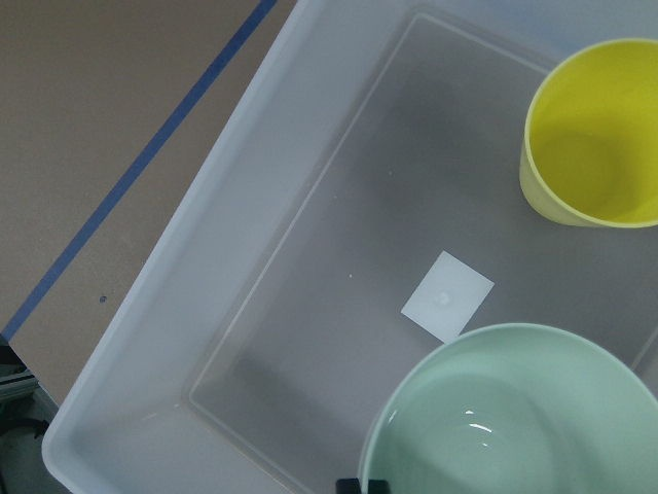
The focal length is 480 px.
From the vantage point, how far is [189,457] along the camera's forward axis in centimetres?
27.8

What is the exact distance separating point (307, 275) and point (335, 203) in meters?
0.049

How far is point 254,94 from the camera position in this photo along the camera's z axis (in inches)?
8.25

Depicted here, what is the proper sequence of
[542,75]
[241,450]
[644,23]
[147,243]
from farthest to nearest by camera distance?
1. [147,243]
2. [241,450]
3. [542,75]
4. [644,23]

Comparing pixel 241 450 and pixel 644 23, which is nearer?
pixel 644 23

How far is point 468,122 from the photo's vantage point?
0.286 metres

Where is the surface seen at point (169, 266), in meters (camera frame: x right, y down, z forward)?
(-0.075, 0.008, 0.224)

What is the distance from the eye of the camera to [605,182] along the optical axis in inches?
10.49

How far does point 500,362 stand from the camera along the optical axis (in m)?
0.212

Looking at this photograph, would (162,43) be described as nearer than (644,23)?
No

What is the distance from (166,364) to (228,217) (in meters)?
0.100

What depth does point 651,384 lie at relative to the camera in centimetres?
25.6

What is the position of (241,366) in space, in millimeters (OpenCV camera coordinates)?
(-57, 75, 307)

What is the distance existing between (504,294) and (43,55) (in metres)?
0.369

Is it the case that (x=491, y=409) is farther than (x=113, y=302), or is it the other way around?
(x=113, y=302)

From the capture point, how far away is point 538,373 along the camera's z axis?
206 mm

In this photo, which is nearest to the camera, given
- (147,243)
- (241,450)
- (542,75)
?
(542,75)

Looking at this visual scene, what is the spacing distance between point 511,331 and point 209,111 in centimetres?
24.0

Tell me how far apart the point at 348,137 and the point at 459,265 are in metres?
0.104

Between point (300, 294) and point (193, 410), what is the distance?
0.104 meters

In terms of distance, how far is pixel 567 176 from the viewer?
0.271 meters

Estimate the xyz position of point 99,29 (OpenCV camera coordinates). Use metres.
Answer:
(-0.169, -0.161, 0.349)

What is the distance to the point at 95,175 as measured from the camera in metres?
0.341
